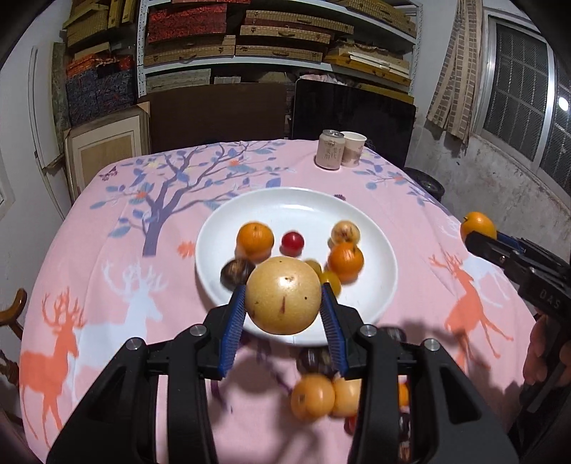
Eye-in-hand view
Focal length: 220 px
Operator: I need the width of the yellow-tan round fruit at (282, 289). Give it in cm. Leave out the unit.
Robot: 3.9
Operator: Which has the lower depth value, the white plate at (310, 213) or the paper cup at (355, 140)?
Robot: white plate
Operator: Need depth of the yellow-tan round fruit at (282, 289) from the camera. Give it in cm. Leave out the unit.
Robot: 10.4
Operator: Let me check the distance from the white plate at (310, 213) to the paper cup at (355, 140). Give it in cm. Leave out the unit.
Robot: 27.8
